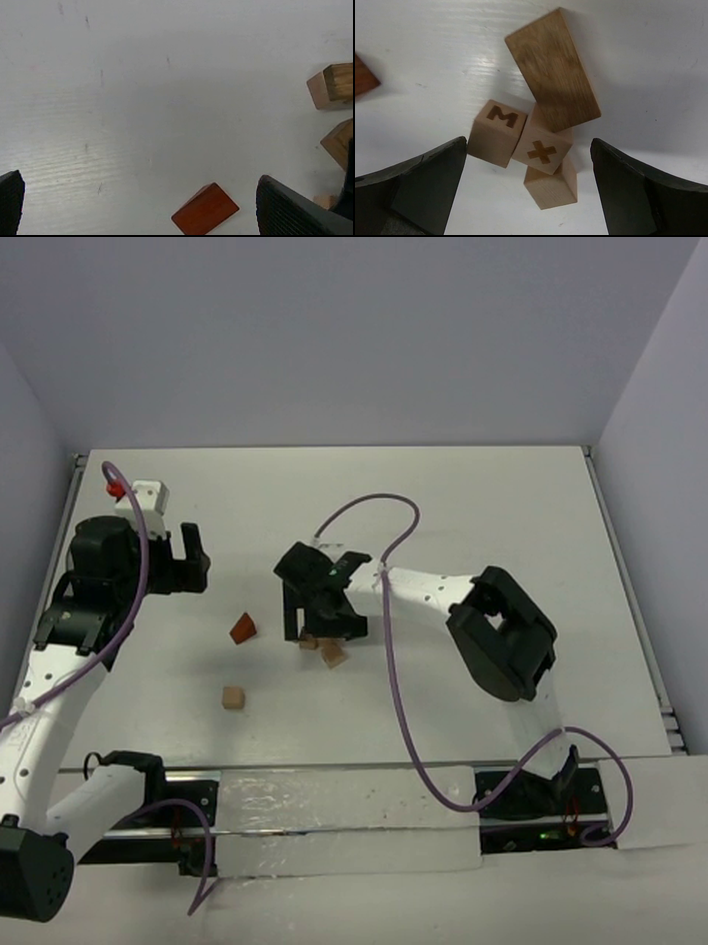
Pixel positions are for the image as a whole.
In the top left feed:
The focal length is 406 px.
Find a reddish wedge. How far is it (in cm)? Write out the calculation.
Pixel: (205, 211)
Endpoints: (191, 198), (216, 226)
Span in the image = sqrt((216 - 191)^2 + (226 - 198)^2) = 38 px
Real span ≈ 3.1 cm
Distance = focal length * real span / span in the image = 406 * 3.1 / 38 = 33.1 cm
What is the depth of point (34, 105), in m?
0.365
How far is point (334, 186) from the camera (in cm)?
37.4
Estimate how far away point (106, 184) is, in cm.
35.7
